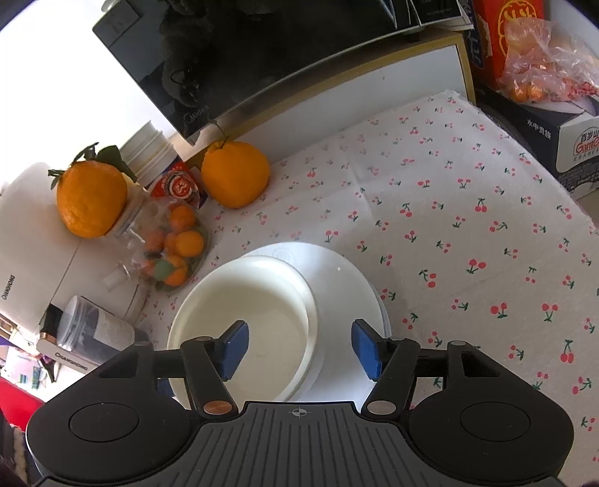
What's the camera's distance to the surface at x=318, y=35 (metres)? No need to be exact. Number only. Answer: 0.27
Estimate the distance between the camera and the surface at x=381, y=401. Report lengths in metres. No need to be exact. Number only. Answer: 0.06
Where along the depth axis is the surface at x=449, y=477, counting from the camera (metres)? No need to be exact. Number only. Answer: 0.03
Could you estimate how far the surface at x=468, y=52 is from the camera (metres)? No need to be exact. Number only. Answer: 0.43
